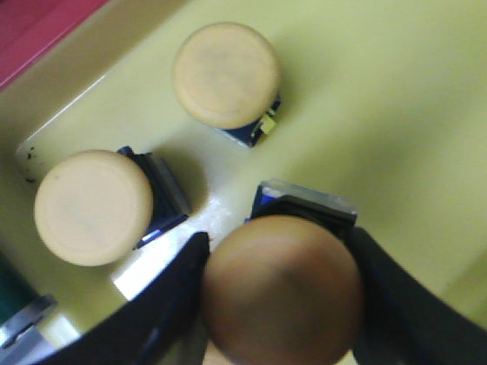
Operator: Give me the direct distance from the yellow tray at pixel (418, 115) to the yellow button at pixel (93, 202). Measure in cm. Digits only.
Robot: 16.4
Operator: how far away is the yellow button at pixel (93, 202) from the camera in this shot
Measure in cm. Digits only.
Robot: 14.4
Operator: How wide does the hand have to open to take the yellow button at pixel (93, 202)? Measure in cm. Digits only.
Robot: 3.8
Operator: how far away is the yellow tray from the camera in this shot
Measure in cm. Digits only.
Robot: 22.8
